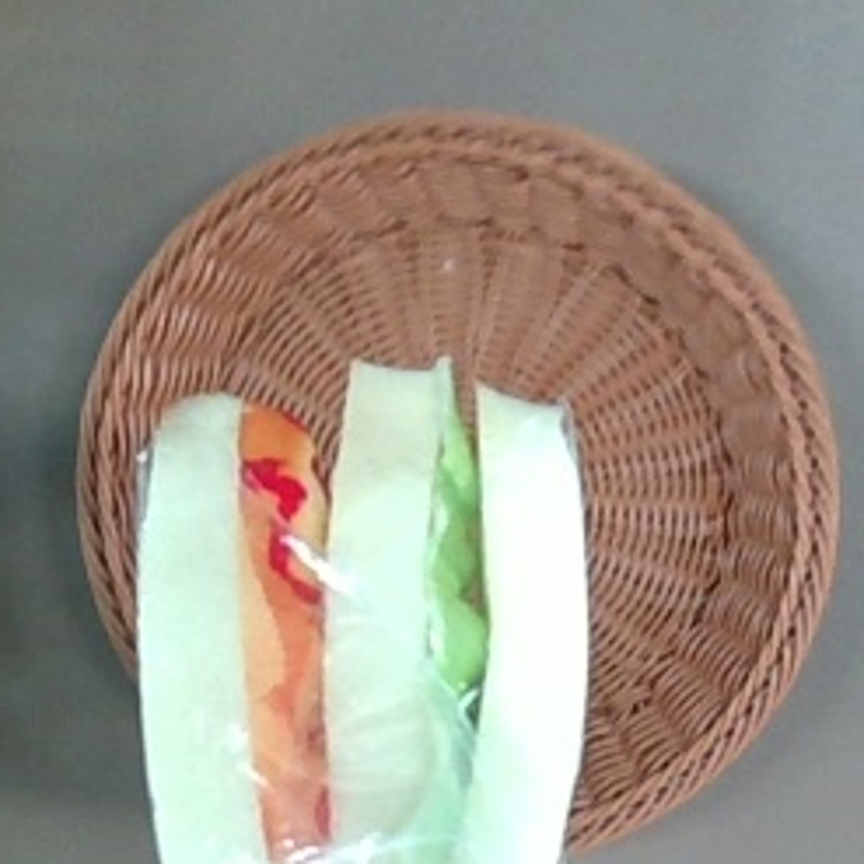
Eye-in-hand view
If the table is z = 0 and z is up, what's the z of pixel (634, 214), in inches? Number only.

2.2

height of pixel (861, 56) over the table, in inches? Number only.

0.0

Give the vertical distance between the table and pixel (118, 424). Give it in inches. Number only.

2.0

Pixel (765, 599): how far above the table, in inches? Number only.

1.7

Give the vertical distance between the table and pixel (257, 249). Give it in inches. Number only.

1.4

